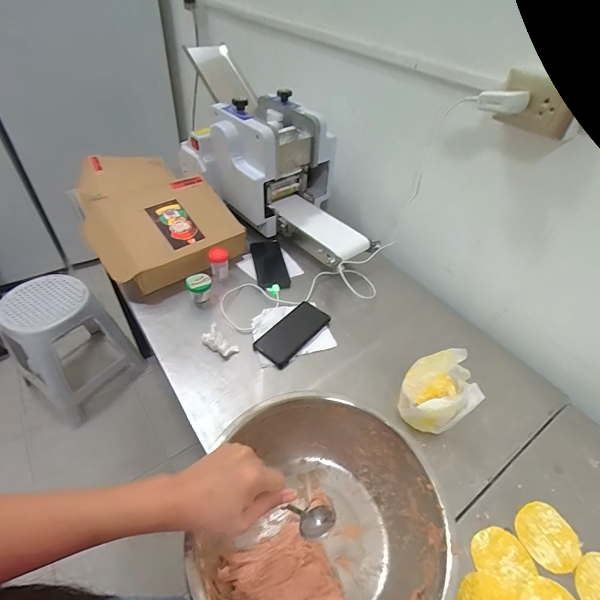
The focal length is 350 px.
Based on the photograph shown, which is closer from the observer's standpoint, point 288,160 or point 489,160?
point 489,160

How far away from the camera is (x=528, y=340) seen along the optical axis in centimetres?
71.9

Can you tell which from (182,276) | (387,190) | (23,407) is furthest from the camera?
(23,407)

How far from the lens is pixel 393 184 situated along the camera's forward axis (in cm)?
100.2

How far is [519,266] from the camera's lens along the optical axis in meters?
0.70

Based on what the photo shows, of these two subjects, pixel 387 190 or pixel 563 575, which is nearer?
pixel 563 575

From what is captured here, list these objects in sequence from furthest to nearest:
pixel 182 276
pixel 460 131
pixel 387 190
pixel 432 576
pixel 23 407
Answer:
pixel 23 407 > pixel 387 190 > pixel 182 276 > pixel 460 131 > pixel 432 576

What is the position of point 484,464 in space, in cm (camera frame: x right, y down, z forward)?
(29.3, 26.2, 56.2)

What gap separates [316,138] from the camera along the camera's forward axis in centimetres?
80.8

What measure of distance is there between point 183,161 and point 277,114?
0.27m

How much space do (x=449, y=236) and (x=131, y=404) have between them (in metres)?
1.33

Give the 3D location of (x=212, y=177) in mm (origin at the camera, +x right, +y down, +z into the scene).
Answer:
(-228, -319, 923)

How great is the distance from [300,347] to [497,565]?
1.416ft

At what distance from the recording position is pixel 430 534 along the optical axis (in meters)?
0.41

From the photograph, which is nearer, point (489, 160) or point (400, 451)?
point (400, 451)

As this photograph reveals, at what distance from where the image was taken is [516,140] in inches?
24.14

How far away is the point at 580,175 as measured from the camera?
1.936 ft

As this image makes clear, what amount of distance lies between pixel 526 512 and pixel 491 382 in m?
0.22

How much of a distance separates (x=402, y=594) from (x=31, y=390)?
150.8cm

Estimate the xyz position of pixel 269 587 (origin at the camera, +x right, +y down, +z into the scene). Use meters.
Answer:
(-0.035, 0.333, 0.410)

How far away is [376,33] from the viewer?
123.8 cm

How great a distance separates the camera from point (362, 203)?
1.04 metres

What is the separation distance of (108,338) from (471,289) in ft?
5.07
